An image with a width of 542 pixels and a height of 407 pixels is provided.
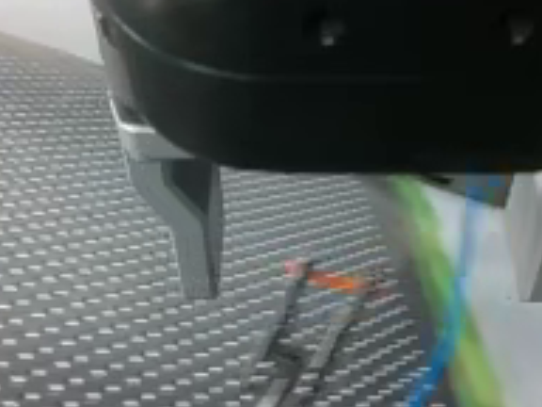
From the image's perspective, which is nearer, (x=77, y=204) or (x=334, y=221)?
(x=77, y=204)

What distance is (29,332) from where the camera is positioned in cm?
49.3

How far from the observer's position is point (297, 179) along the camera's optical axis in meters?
0.85

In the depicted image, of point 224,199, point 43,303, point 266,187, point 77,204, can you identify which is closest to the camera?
point 43,303

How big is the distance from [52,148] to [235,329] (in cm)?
24.6

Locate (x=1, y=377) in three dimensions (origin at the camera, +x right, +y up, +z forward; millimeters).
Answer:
(-140, -91, 451)

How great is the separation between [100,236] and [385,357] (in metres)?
0.22

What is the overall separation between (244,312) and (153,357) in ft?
0.32

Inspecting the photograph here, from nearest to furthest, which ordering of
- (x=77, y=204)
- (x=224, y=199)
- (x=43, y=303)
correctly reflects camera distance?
1. (x=43, y=303)
2. (x=77, y=204)
3. (x=224, y=199)

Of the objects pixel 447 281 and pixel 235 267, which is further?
pixel 447 281

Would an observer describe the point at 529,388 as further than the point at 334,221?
No

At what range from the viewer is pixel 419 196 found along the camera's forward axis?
0.93 metres

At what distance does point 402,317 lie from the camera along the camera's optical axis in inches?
26.34

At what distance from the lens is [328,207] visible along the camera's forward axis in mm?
813

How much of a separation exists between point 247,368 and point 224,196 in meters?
0.24

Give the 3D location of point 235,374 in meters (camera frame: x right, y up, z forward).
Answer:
(-0.022, -0.105, 0.527)

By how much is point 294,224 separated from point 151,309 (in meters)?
0.22

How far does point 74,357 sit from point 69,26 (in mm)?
935

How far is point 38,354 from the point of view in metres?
0.48

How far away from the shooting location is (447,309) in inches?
28.04

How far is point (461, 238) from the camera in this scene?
2.835 feet

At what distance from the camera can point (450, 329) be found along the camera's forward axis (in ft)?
2.22

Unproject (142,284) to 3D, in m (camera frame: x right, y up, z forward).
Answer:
(-0.086, -0.054, 0.578)
